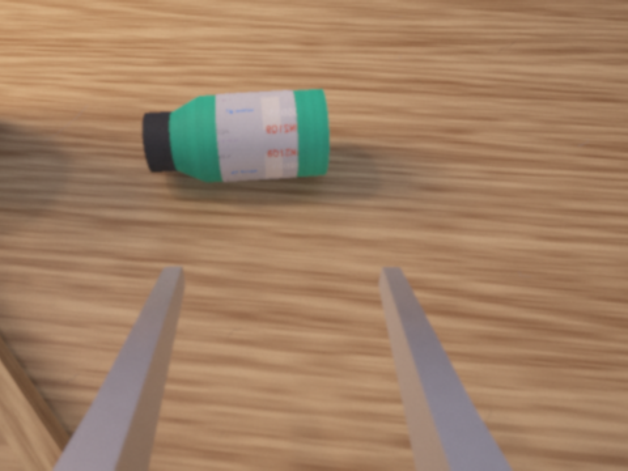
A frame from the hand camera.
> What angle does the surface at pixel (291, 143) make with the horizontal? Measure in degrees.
58 degrees
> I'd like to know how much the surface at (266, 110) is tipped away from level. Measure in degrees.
14 degrees
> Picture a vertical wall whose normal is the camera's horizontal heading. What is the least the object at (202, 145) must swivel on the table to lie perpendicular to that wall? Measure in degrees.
78 degrees
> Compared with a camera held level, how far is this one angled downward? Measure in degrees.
55 degrees
